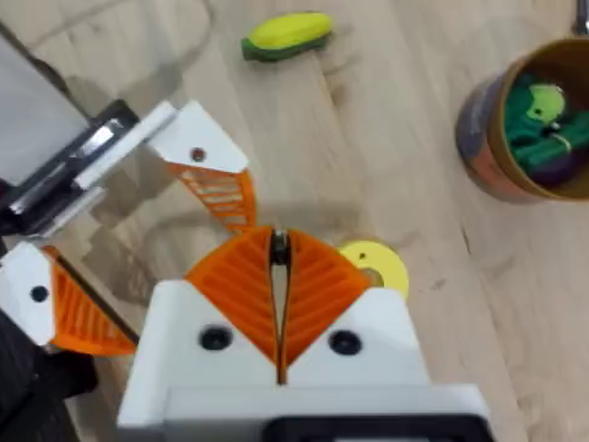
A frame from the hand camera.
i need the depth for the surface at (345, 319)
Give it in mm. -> 144 mm.
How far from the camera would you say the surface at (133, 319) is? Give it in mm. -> 452 mm.
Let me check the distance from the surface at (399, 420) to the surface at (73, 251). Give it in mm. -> 418 mm.
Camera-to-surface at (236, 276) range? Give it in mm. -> 160 mm.
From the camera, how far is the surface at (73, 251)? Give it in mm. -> 439 mm.
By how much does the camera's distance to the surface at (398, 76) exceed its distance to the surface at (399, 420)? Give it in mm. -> 366 mm.
